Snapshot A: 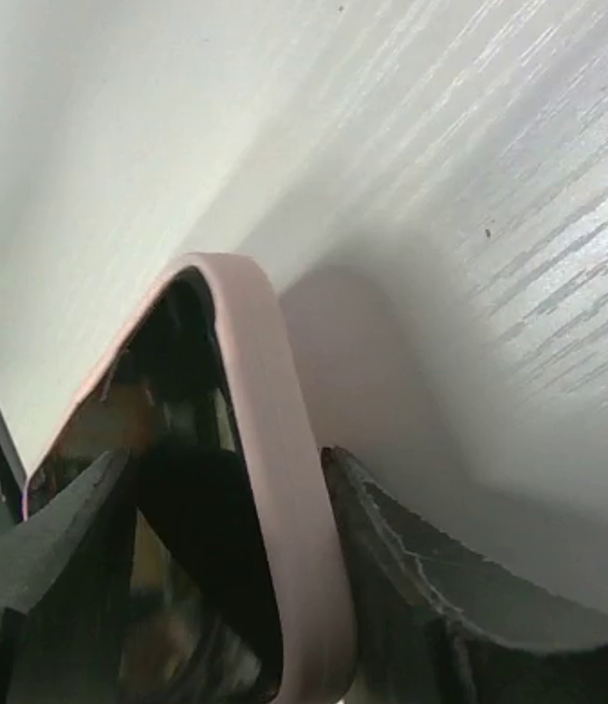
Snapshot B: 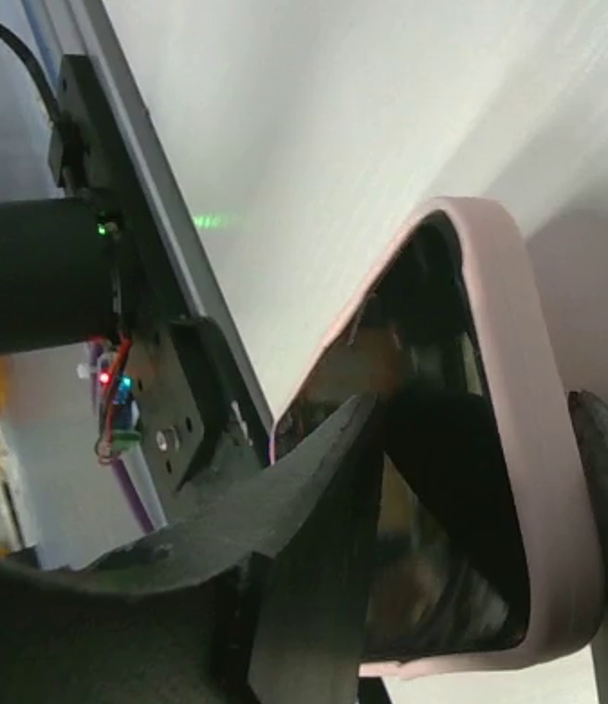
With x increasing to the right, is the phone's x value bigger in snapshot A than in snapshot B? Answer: No
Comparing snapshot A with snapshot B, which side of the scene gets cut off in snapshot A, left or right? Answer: Left
